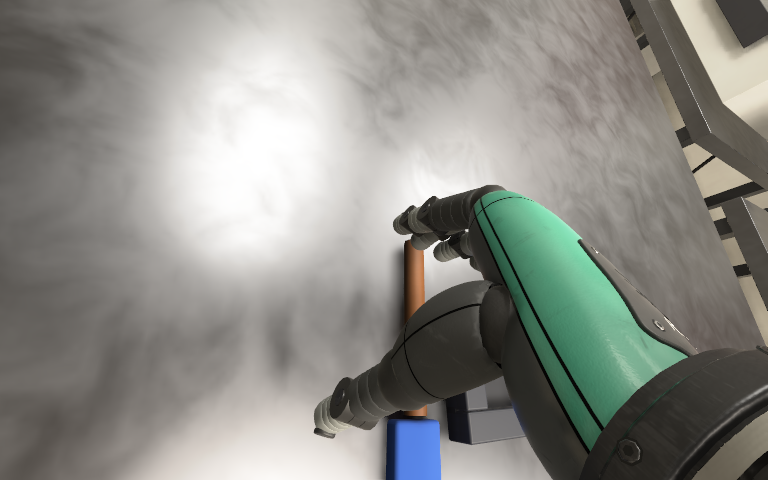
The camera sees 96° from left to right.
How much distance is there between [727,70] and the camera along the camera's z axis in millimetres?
1147

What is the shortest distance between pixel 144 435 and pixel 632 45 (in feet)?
3.85

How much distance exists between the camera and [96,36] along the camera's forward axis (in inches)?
8.61

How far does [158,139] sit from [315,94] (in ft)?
0.42

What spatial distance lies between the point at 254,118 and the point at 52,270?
0.15 meters

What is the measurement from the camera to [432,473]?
21.5 centimetres

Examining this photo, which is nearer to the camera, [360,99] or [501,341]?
[501,341]

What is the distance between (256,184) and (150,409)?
14.2 centimetres

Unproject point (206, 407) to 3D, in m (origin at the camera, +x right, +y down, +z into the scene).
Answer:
(-0.093, 0.088, 0.182)

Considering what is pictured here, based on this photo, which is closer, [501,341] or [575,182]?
[501,341]

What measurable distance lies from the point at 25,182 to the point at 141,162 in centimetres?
5.1

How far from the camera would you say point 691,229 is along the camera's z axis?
62.8 centimetres

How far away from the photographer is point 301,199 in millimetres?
252

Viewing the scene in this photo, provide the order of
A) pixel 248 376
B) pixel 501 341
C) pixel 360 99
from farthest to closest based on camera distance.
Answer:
pixel 360 99, pixel 248 376, pixel 501 341

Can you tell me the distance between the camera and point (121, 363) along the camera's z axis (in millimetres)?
171

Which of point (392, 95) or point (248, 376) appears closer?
point (248, 376)

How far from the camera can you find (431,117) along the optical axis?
0.36 meters

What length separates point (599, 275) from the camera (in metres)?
0.09

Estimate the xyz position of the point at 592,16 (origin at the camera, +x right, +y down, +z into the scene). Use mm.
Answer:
(471, -504, 778)

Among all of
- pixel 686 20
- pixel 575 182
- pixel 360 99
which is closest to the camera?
pixel 360 99

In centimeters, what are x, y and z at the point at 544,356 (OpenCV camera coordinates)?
(3.5, 2.5, 7.5)

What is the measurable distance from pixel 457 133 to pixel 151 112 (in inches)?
10.91

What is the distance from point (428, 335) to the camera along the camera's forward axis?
102mm
